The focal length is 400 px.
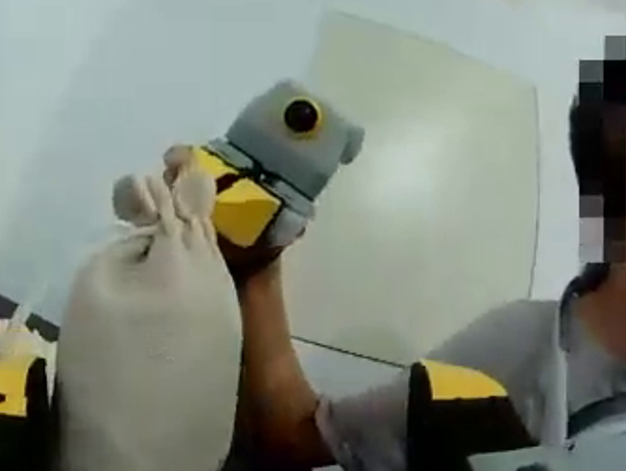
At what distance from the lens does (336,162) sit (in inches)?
10.58

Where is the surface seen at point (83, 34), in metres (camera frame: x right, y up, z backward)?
(-0.512, 0.459, -0.711)

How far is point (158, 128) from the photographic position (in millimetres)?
750

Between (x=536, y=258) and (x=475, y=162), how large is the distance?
27.3cm

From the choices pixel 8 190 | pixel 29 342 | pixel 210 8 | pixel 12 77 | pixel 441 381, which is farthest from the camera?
pixel 210 8

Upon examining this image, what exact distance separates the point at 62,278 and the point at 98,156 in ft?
0.869

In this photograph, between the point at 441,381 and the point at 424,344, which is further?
the point at 424,344

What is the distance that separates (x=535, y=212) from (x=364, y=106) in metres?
0.491

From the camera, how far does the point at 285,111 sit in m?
0.252

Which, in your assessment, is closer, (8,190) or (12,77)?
(12,77)

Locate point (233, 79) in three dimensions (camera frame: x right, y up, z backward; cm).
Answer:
(-16.5, 33.5, -79.8)

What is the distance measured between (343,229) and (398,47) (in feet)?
1.562

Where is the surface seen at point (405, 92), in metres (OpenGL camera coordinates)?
(0.224, 0.316, -0.856)

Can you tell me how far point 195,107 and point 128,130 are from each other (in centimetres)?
15.2

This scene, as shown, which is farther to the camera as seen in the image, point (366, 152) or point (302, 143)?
point (366, 152)

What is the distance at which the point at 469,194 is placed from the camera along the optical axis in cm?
83.4

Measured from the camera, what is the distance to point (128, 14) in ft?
2.602

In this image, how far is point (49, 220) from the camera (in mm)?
676

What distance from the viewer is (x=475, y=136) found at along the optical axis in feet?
2.839

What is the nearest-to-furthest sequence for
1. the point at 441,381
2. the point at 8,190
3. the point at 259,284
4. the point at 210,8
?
the point at 441,381 < the point at 259,284 < the point at 8,190 < the point at 210,8

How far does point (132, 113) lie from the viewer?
29.39 inches

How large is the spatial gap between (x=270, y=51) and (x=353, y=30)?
0.715ft

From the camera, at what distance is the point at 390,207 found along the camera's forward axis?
0.797 metres
